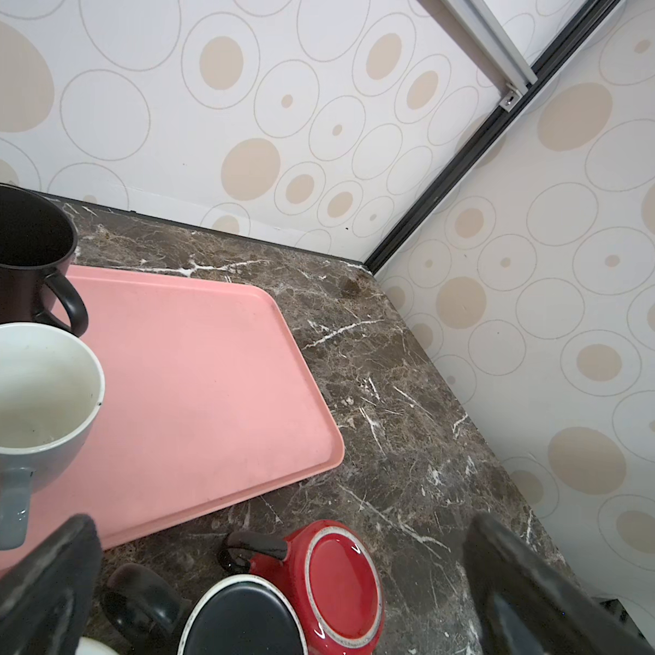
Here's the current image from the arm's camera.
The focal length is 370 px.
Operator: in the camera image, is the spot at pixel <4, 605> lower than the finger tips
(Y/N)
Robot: Y
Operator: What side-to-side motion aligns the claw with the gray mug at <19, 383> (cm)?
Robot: 18.0 centimeters left
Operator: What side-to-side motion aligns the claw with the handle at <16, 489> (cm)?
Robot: 13.6 centimeters left
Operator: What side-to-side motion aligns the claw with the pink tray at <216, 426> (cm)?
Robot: 6.6 centimeters left
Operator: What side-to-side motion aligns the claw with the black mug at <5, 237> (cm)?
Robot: 23.0 centimeters left
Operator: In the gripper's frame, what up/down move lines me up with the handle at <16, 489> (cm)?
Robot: 6.8 centimeters down
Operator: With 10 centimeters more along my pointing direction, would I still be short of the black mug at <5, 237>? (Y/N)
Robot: Y
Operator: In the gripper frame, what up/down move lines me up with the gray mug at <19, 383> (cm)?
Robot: 6.0 centimeters down
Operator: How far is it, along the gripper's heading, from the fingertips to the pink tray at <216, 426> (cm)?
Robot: 23.5 centimeters
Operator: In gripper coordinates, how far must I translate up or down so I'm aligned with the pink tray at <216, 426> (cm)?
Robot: 17.1 centimeters down
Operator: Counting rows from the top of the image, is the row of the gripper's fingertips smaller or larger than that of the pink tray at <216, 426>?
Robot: larger
